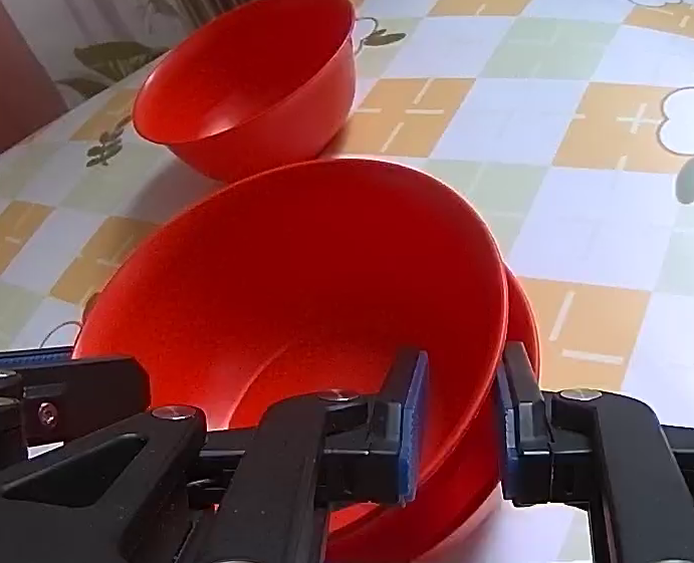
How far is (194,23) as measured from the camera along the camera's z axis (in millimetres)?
674

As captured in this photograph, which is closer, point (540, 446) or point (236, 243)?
point (540, 446)

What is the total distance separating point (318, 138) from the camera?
1.121 feet

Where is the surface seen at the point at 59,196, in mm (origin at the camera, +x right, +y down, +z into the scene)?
(-180, -48, 442)

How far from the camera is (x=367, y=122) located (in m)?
0.366

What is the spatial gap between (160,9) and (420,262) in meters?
0.560

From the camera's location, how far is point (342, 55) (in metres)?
0.321

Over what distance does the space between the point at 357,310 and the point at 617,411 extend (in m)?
0.120

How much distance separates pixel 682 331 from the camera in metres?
0.226

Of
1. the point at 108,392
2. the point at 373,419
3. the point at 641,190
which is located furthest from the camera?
the point at 641,190

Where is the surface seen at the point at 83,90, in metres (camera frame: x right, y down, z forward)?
(-0.254, -0.173, 0.668)

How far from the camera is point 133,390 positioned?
0.197 m

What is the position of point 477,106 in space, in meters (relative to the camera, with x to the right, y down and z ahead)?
(0.061, -0.082, 0.342)

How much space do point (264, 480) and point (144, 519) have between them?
14mm

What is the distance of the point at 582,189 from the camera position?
0.283 metres

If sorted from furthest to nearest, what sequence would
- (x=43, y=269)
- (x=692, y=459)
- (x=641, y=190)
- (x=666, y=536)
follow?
1. (x=43, y=269)
2. (x=641, y=190)
3. (x=692, y=459)
4. (x=666, y=536)

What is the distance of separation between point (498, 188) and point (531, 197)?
0.053ft

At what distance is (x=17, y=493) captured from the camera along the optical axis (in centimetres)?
7.8

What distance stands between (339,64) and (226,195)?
0.454 feet

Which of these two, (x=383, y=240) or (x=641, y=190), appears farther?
(x=641, y=190)

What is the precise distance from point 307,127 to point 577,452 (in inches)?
10.08

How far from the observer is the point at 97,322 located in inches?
7.67

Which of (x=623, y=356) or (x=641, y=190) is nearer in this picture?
(x=623, y=356)
